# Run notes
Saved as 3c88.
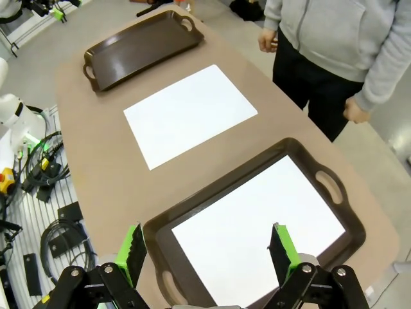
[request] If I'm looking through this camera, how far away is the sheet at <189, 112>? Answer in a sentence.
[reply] The sheet at <189, 112> sits about 0.581 m away.
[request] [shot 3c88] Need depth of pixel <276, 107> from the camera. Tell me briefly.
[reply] 0.561 m.
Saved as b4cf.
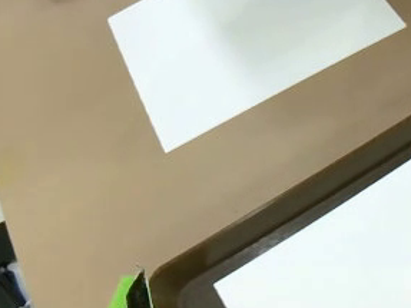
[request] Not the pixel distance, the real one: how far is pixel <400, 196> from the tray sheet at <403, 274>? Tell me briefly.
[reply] Roughly 0.073 m in a straight line.
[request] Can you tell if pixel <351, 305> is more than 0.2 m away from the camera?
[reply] Yes.
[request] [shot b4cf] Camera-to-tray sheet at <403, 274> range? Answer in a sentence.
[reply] The camera is 0.426 m from the tray sheet at <403, 274>.
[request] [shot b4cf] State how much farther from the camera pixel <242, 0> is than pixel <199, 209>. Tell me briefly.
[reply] 0.086 m.
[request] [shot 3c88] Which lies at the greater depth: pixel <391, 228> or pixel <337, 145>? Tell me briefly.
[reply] Looks like pixel <337, 145>.
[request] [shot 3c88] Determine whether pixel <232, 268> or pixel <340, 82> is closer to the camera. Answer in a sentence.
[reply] The closer one is pixel <232, 268>.
